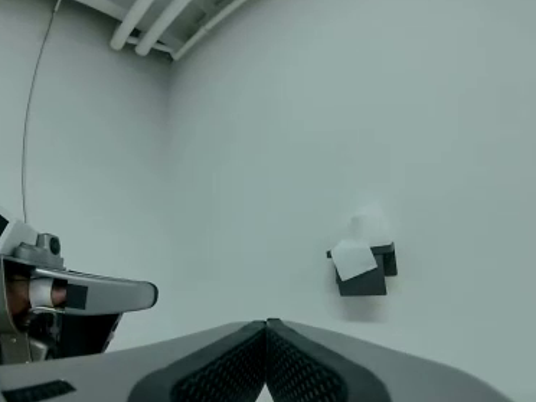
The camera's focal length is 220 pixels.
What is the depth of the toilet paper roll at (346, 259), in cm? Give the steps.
True size: about 10.2 cm
Opposite edges: (334, 265), (369, 249)
Size in pixels = sqrt((369 - 334)^2 + (265 - 249)^2) = 38 px
Distance from the camera = focal length * true size / size in pixels = 220 * 10.2 / 38 = 59.1 cm
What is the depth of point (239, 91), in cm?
99.0
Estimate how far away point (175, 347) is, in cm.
7.7
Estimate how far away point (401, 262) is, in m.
0.556
